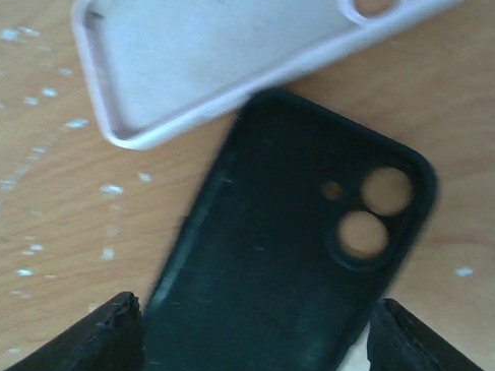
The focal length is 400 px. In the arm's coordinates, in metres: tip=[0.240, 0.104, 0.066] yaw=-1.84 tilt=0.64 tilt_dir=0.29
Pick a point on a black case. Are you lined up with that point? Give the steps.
Black case: at (258, 308)
Spot straight below the gripper: (312, 274)
Error right in the picture ≈ -0.021 m
Error up in the picture ≈ -0.014 m
Picture right, in the arm's axes = (cos(yaw), sin(yaw)) = (cos(-1.84), sin(-1.84)) = (-0.266, -0.964)
Picture up, in the arm's axes = (-sin(yaw), cos(yaw)) = (0.964, -0.266)
Move = error right × picture right + error up × picture up = -0.021 × (-0.266, -0.964) + (-0.014) × (0.964, -0.266) = (-0.008, 0.024) m
Goal = tip + move = (0.240, 0.104) + (-0.008, 0.024) = (0.232, 0.128) m
Distance to move = √((-0.008)² + 0.024²) = 0.025 m
Lined up (within 0.02 m)? 0.025 ≥ 0.02, so no
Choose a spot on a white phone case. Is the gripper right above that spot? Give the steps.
White phone case: at (204, 20)
Spot straight below the gripper: (312, 274)
Error right in the picture ≈ -0.042 m
Error up in the picture ≈ 0.099 m
Picture right, in the arm's axes = (cos(yaw), sin(yaw)) = (cos(-1.84), sin(-1.84)) = (-0.266, -0.964)
Picture up, in the arm's axes = (-sin(yaw), cos(yaw)) = (0.964, -0.266)
Move = error right × picture right + error up × picture up = -0.042 × (-0.266, -0.964) + 0.099 × (0.964, -0.266) = (0.107, 0.014) m
Goal = tip + move = (0.240, 0.104) + (0.107, 0.014) = (0.347, 0.118) m
Distance to move = √(0.107² + 0.014²) = 0.108 m
Lined up (within 0.02 m)? 0.108 ≥ 0.02, so no
